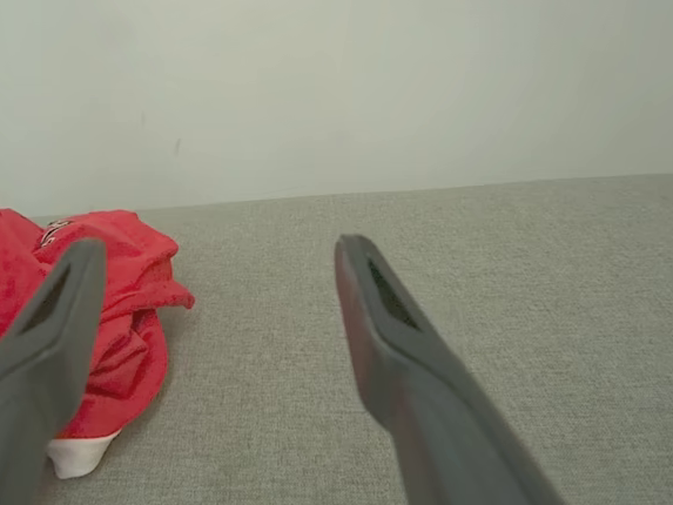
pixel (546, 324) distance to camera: 322 mm.
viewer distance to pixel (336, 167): 655 mm.
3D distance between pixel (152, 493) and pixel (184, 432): 30 mm.
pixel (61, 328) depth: 84 mm.
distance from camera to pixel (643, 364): 299 mm.
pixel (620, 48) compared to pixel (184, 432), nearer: Pixel (184, 432).
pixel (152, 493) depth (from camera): 233 mm.
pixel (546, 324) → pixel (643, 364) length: 44 mm.
